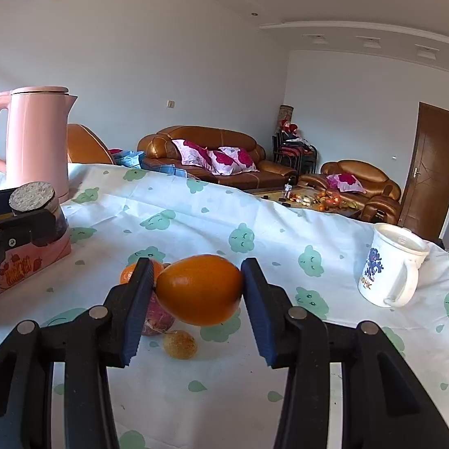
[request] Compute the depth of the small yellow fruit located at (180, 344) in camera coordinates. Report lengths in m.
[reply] 0.174
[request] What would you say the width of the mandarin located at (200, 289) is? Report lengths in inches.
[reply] 1.5
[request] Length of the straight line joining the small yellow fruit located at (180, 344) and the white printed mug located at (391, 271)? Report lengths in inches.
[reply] 10.7
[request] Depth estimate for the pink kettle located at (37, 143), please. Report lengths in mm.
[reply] 380
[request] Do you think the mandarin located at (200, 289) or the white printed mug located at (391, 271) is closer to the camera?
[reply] mandarin
